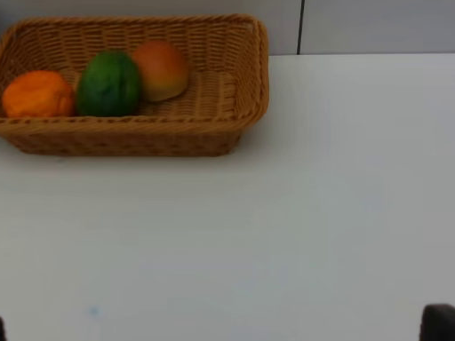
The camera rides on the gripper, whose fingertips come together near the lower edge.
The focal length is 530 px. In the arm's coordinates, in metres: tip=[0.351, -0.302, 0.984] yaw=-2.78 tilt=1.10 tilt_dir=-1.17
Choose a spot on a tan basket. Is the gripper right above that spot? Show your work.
Tan basket: pixel (124, 137)
Going straight down, the gripper lands: below the picture
Error right in the picture ≈ -0.088 m
Error up in the picture ≈ 0.324 m
Picture right, in the arm's axes = (cos(yaw), sin(yaw)) = (cos(-2.78), sin(-2.78)) = (-0.935, -0.354)
Picture up, in the arm's axes = (-sin(yaw), cos(yaw)) = (0.354, -0.935)
Move = error right × picture right + error up × picture up = -0.088 × (-0.935, -0.354) + 0.324 × (0.354, -0.935) = (0.197, -0.272) m
Target = tip + move = (0.351, -0.302) + (0.197, -0.272) = (0.548, -0.574) m
Length of the move = √(0.197² + (-0.272)²) = 0.336 m
Lined up (within 0.02 m)? 0.336 ≥ 0.02, so no
